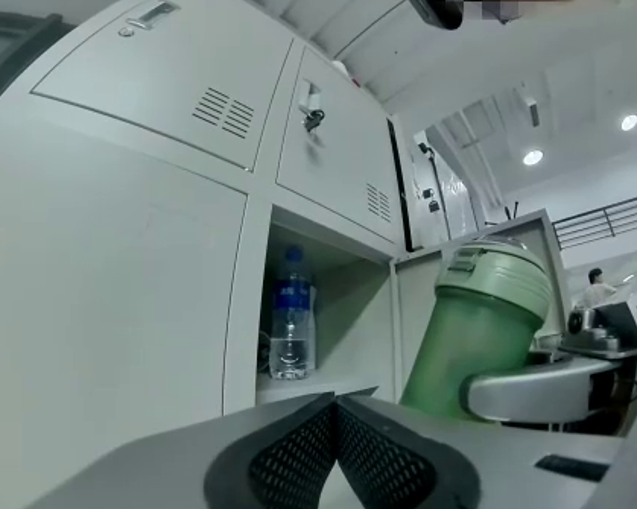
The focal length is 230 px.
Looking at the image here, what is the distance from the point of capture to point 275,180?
0.269 m

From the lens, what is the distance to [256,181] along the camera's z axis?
0.251 metres

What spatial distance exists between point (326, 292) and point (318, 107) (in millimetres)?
393

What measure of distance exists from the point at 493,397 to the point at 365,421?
0.080 m

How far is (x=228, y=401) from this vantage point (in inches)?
6.49

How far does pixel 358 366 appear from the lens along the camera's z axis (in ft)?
1.350

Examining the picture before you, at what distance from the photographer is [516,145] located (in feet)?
12.234

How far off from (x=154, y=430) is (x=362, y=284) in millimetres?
409

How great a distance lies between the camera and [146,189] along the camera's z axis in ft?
0.566

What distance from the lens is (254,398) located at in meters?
0.179

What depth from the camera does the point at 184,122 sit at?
210 millimetres

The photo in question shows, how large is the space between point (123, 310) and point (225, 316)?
8.1cm

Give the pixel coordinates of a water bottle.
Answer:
(288, 319)

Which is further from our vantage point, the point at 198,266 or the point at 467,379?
the point at 198,266

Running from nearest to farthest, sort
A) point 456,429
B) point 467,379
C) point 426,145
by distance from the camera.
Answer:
point 456,429 < point 467,379 < point 426,145

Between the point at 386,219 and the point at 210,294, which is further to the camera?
the point at 386,219

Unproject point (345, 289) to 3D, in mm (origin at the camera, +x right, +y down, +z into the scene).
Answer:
(60, 77, 498)

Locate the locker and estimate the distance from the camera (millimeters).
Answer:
(140,268), 155 millimeters

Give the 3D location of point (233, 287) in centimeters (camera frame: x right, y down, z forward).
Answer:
(-7.7, 2.9, 20.1)
